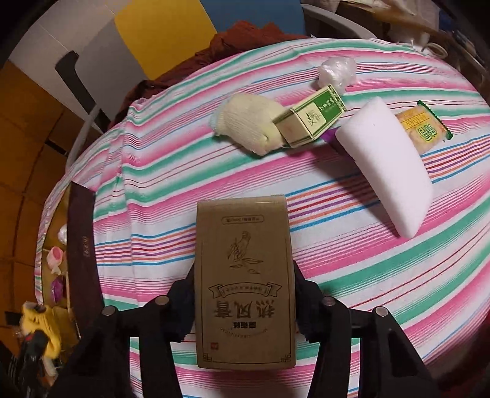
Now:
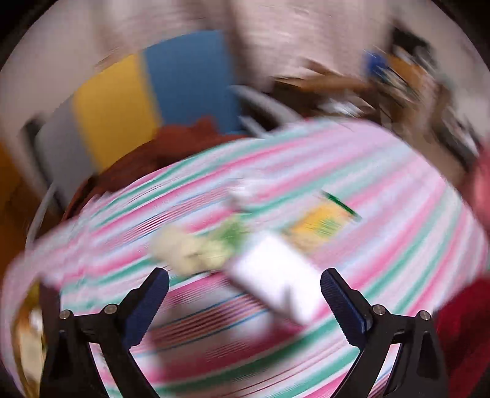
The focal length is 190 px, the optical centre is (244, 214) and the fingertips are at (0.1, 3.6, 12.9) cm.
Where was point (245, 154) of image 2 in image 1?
[327, 49]
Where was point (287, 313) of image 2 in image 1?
[396, 212]
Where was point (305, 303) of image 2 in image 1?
[417, 206]
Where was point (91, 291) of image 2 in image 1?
[131, 183]
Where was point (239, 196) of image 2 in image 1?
[326, 78]
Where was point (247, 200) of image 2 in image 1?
[336, 85]
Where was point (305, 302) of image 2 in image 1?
[417, 203]
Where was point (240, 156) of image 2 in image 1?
[321, 49]
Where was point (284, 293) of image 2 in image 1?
[400, 182]
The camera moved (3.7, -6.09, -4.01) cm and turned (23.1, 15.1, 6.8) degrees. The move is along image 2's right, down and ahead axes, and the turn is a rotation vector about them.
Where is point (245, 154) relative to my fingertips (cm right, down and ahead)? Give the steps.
Match in image 1: (327, 49)
Lens distortion: too large to triangulate
Estimated depth: about 35.0 cm
Right of the camera: about 0.2 cm
Down from the camera: about -11.5 cm
From the fingertips = (right, down, depth) - fingertips = (0.2, -11.5, 35.0) - (0.1, 3.6, 12.9) = (0.1, -15.1, 22.1) cm
Between the fingers? no
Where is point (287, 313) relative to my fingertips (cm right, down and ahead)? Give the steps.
Match in image 1: (396, 212)
Lens distortion: too large to triangulate
Estimated depth: about 16.2 cm
Right of the camera: about 4.1 cm
Down from the camera: about 9.6 cm
From the fingertips = (right, down, depth) - fingertips = (4.1, 9.6, 16.2) - (0.1, 3.6, 12.9) = (4.0, 6.0, 3.3) cm
Between the fingers? no
